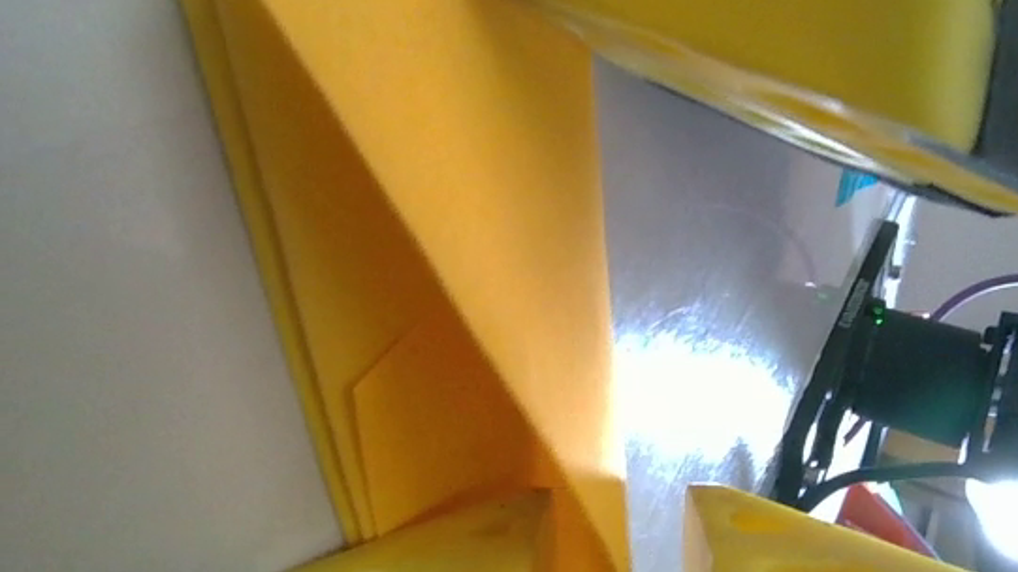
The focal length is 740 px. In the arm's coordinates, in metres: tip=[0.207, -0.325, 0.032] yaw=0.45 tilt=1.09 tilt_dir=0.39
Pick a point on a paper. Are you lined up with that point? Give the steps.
Paper: pixel (435, 213)
Going straight down, the gripper lands at: (615, 522)
Gap right in the picture ~ -0.013 m
Gap up in the picture ~ 0.047 m
Picture right, in the arm's axes = (cos(yaw), sin(yaw)) = (cos(0.45), sin(0.45)) = (0.900, 0.435)
Picture up, in the arm's axes = (-sin(yaw), cos(yaw)) = (-0.435, 0.900)
Move = gap right * picture right + gap up * picture up = -0.013 * (0.900, 0.435) + 0.047 * (-0.435, 0.900) = (-0.032, 0.037) m
New position = tip + move = (0.207, -0.325) + (-0.032, 0.037) = (0.175, -0.288) m
Length of the move = sqrt((-0.032)**2 + 0.037**2) = 0.049 m
Lined up (within 0.02 m)? 0.049 >= 0.02, so no
